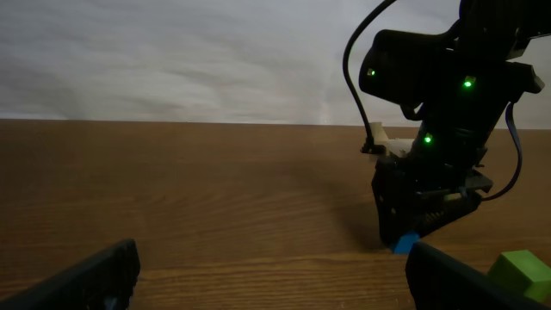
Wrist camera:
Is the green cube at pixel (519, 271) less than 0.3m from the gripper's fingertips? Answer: Yes.
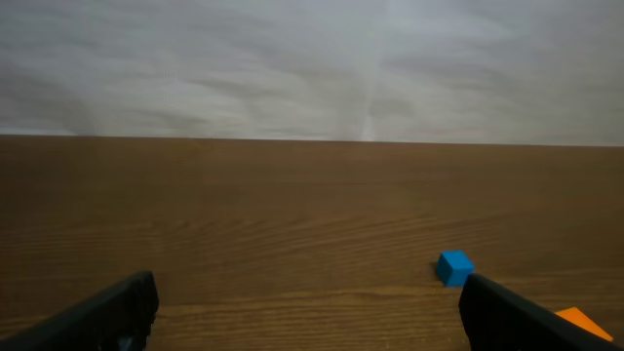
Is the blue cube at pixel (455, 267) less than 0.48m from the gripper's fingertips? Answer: Yes.
